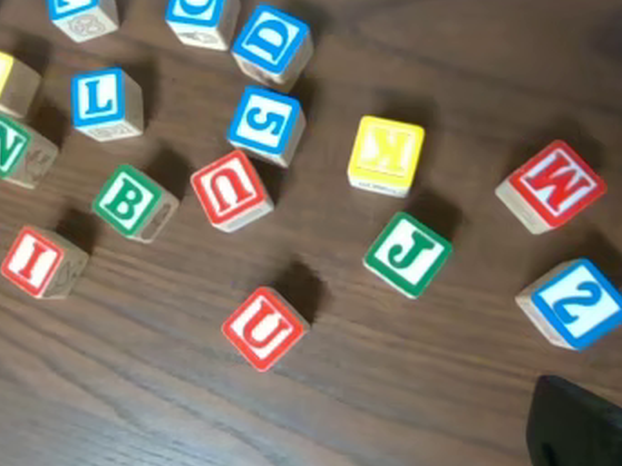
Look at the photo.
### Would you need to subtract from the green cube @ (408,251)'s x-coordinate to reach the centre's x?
yes

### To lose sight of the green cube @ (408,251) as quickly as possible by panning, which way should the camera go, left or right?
left

